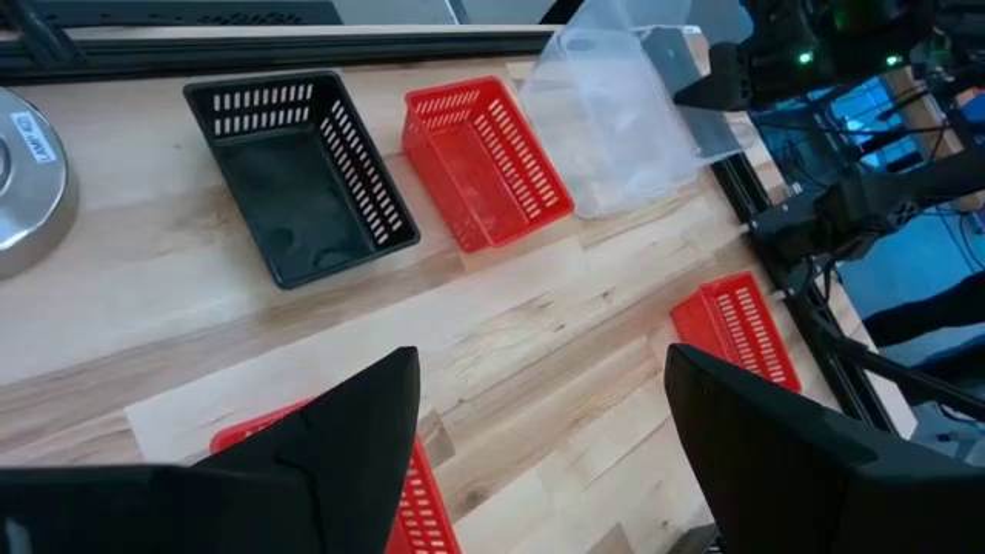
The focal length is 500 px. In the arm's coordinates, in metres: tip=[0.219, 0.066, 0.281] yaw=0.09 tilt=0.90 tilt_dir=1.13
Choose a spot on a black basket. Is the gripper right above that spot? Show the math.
Black basket: pixel (327, 216)
Going straight down, the gripper lands at: (283, 451)
Error right in the picture ≈ 0.005 m
Error up in the picture ≈ 0.184 m
Picture right, in the arm's axes = (cos(yaw), sin(yaw)) = (cos(0.09), sin(0.09)) = (0.996, 0.090)
Picture up, in the arm's axes = (-sin(yaw), cos(yaw)) = (-0.090, 0.996)
Move = error right × picture right + error up × picture up = 0.005 × (0.996, 0.090) + 0.184 × (-0.090, 0.996) = (-0.012, 0.184) m
Goal = tip + move = (0.219, 0.066) + (-0.012, 0.184) = (0.207, 0.250) m
Distance to move = √((-0.012)² + 0.184²) = 0.184 m
Lined up (within 0.02 m)? 0.184 ≥ 0.02, so no
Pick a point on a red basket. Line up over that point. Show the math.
Red basket: pixel (477, 159)
Going straight down, the gripper lands at: (283, 451)
Error right in the picture ≈ 0.143 m
Error up in the picture ≈ 0.289 m
Picture right, in the arm's axes = (cos(yaw), sin(yaw)) = (cos(0.09), sin(0.09)) = (0.996, 0.090)
Picture up, in the arm's axes = (-sin(yaw), cos(yaw)) = (-0.090, 0.996)
Move = error right × picture right + error up × picture up = 0.143 × (0.996, 0.090) + 0.289 × (-0.090, 0.996) = (0.116, 0.301) m
Goal = tip + move = (0.219, 0.066) + (0.116, 0.301) = (0.335, 0.367) m
Distance to move = √(0.116² + 0.301²) = 0.323 m
Lined up before the move (within 0.02 m)? 0.323 ≥ 0.02, so no
